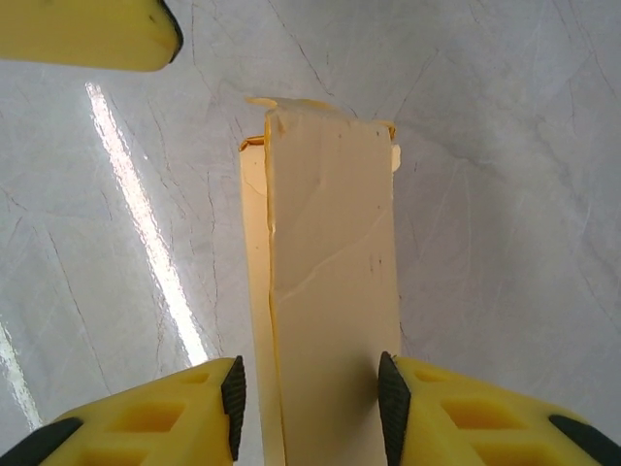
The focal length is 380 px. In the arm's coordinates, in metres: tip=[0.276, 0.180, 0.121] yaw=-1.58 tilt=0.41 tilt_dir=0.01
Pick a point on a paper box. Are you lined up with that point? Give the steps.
Paper box: pixel (330, 291)
Going straight down, the gripper lands at: (312, 378)
Error right in the image ≈ 0.005 m
Error up in the image ≈ 0.023 m
Image right, in the arm's axes = (cos(yaw), sin(yaw)) = (cos(-1.58), sin(-1.58)) = (-0.009, -1.000)
Image up, in the arm's axes = (-sin(yaw), cos(yaw)) = (1.000, -0.009)
Move = error right * image right + error up * image up = 0.005 * (-0.009, -1.000) + 0.023 * (1.000, -0.009) = (0.023, -0.005) m
New position = tip + move = (0.276, 0.180) + (0.023, -0.005) = (0.299, 0.175) m
Distance to move = sqrt(0.023^2 + (-0.005)^2) = 0.024 m
Lined up (within 0.02 m)? 0.024 >= 0.02, so no
